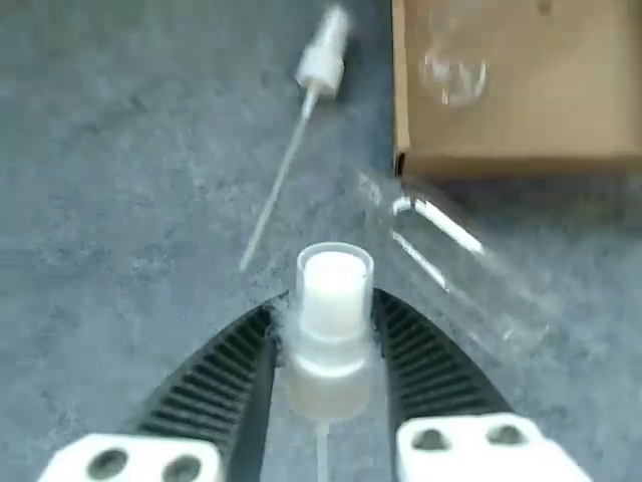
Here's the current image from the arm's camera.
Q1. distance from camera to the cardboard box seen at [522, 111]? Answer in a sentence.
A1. I'd estimate 9.5 inches.

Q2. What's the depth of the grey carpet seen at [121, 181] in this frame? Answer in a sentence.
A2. It's 10.4 inches away.

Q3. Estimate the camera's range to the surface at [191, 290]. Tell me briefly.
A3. Approximately 9.9 inches.

